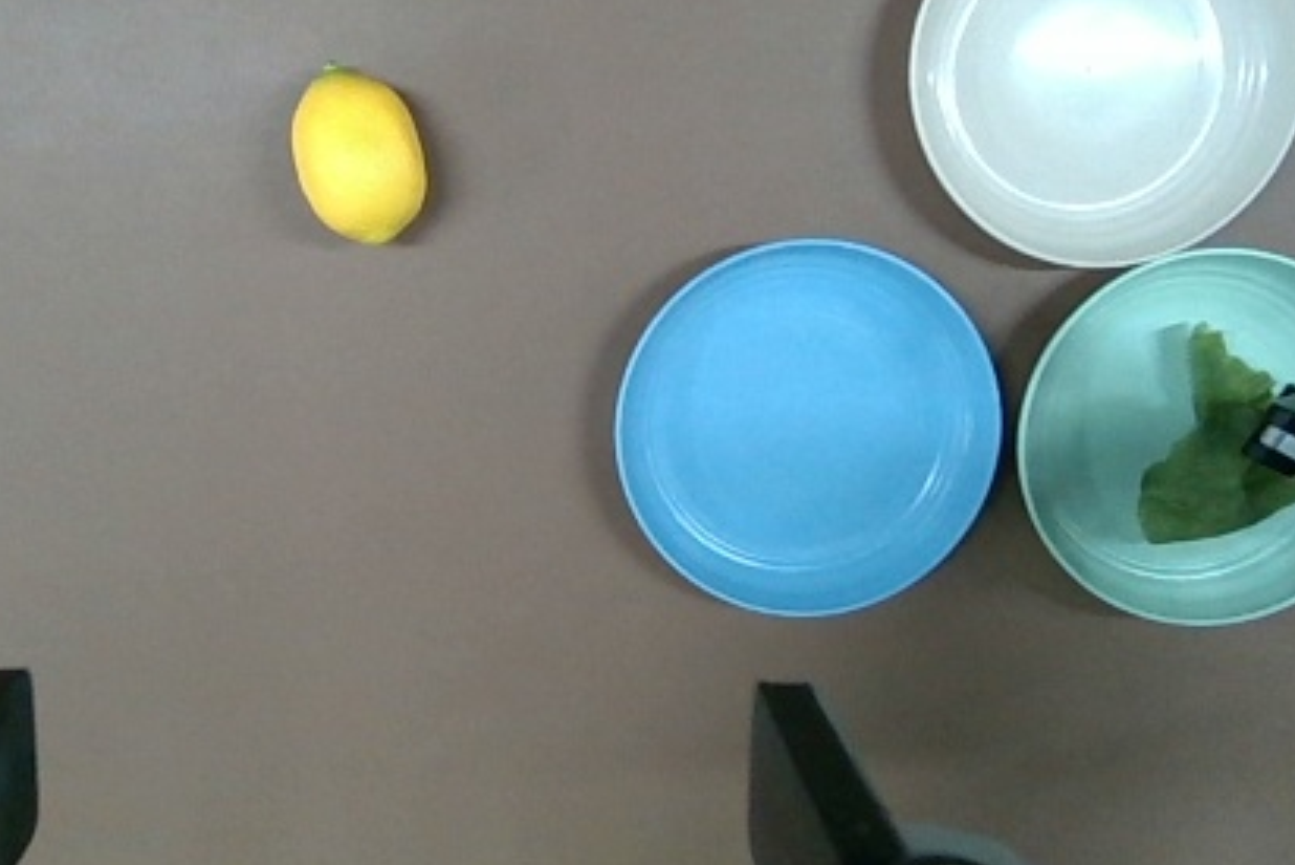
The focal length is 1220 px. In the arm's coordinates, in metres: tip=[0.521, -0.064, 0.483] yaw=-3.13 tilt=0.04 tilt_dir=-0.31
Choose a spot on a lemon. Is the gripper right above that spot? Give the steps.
Lemon: at (359, 158)
Going straight down, the gripper lands at: (485, 327)
Gap right in the image ≈ -0.056 m
Gap up in the image ≈ 0.089 m
Image right, in the arm's axes = (cos(yaw), sin(yaw)) = (cos(-3.13), sin(-3.13)) = (-1.000, -0.012)
Image up, in the arm's axes = (-sin(yaw), cos(yaw)) = (0.012, -1.000)
Move = gap right * image right + gap up * image up = -0.056 * (-1.000, -0.012) + 0.089 * (0.012, -1.000) = (0.057, -0.088) m
Goal = tip + move = (0.521, -0.064) + (0.057, -0.088) = (0.578, -0.152) m
Length of the move = sqrt(0.057^2 + (-0.088)^2) = 0.105 m
Lined up (within 0.02 m)? 0.105 >= 0.02, so no
